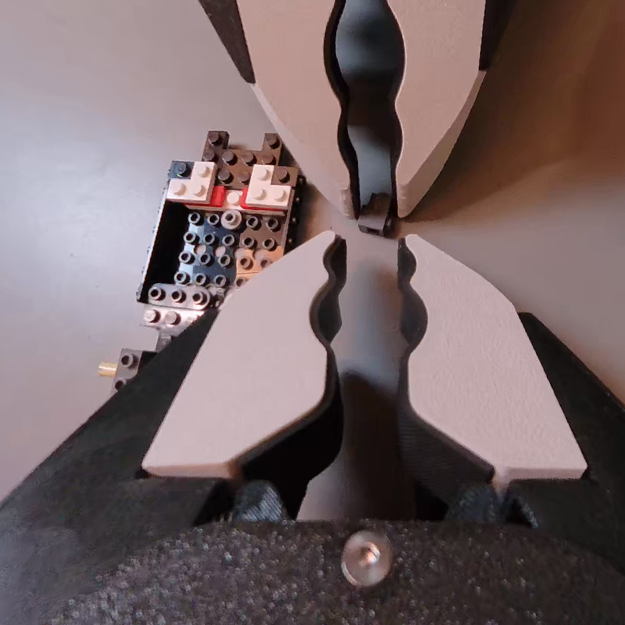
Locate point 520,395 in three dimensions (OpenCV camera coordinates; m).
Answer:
(0.037, 0.015, 0.071)

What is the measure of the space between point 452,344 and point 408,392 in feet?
0.052

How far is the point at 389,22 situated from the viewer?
167mm

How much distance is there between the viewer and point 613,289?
0.129m

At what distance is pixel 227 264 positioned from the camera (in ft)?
0.539

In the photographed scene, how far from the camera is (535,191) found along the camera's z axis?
5.53 inches

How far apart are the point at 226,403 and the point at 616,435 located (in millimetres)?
65

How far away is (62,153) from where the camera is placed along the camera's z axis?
196mm

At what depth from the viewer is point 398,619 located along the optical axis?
0.047 meters

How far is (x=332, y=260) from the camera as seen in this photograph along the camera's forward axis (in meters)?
0.114

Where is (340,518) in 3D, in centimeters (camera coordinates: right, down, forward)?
(1.1, 6.5, 14.2)

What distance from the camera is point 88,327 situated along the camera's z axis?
0.177 metres

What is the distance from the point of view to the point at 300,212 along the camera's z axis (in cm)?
16.4

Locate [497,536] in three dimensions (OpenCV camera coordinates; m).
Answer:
(0.023, 0.027, 0.051)

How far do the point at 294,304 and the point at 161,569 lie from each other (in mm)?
54
